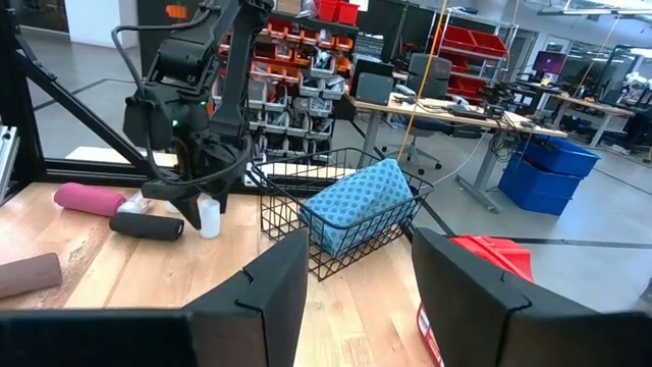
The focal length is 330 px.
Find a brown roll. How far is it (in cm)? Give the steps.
Position in the image: (31, 274)
Endpoints: (25, 259), (32, 290)
Apparent span = √((32 - 25)² + (290 - 259)²) = 32 px
True span ≈ 3.9 cm
Distance = focal length × true span / apparent span = 330 × 3.9 / 32 = 40.2 cm
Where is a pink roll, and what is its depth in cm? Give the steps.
Position in the image: (89, 199)
Endpoints: (56, 192), (119, 205)
Apparent span = √((119 - 56)² + (205 - 192)²) = 64 px
True span ≈ 10.9 cm
Distance = focal length × true span / apparent span = 330 × 10.9 / 64 = 56.2 cm
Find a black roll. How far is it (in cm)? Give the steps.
Position in the image: (153, 227)
Endpoints: (110, 222), (183, 231)
Apparent span = √((183 - 110)² + (231 - 222)²) = 74 px
True span ≈ 11.3 cm
Distance = focal length × true span / apparent span = 330 × 11.3 / 74 = 50.4 cm
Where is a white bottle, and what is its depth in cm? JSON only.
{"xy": [209, 205], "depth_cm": 54.0}
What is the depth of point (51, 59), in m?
4.44
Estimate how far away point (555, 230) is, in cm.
270.7
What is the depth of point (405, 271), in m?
0.57
